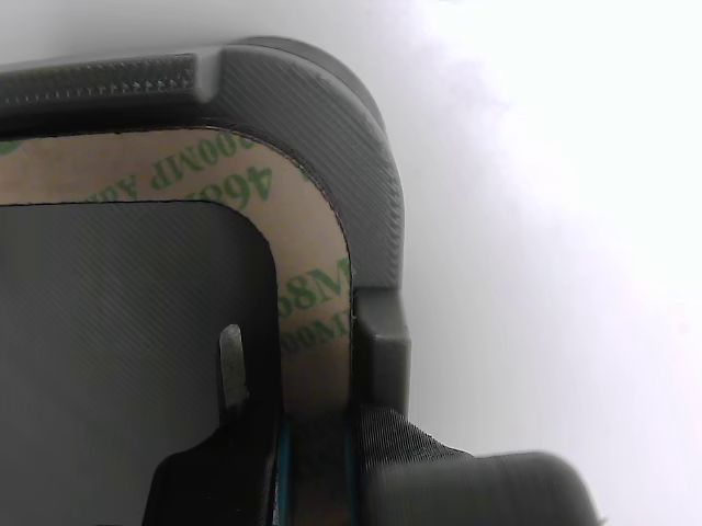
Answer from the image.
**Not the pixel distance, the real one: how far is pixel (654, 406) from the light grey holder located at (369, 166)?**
I'd say 13.2 cm.

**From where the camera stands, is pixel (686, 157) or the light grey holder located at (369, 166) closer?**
Pretty sure it's the light grey holder located at (369, 166).

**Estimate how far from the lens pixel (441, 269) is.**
Its depth is about 19.3 cm.

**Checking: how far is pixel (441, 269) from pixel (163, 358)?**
The distance is about 8.0 cm.

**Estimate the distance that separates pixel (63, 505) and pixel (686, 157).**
Estimated: 18.1 cm.

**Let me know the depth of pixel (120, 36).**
Its depth is about 16.8 cm.

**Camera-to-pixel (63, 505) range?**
Approximately 15.5 cm.

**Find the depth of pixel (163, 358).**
It's about 14.1 cm away.

